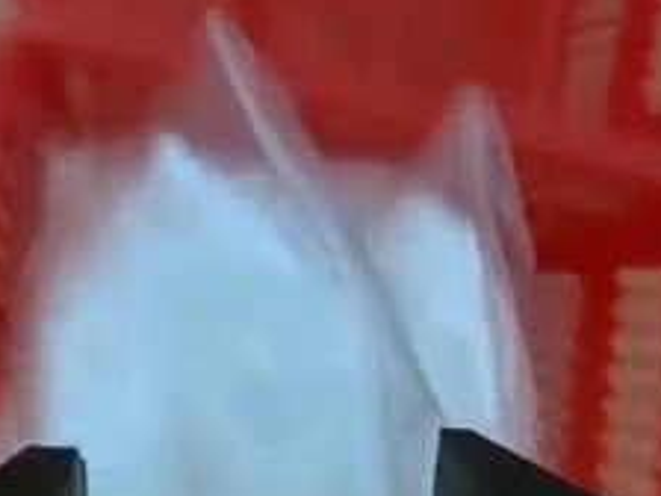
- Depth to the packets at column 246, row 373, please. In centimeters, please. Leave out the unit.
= 15.7
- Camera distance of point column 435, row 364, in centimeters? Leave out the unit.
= 17.5
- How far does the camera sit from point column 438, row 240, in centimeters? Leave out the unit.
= 18.1
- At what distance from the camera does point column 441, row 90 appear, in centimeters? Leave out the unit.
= 24.6
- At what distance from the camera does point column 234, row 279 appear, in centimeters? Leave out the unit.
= 16.0
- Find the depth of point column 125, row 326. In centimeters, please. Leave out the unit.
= 15.4
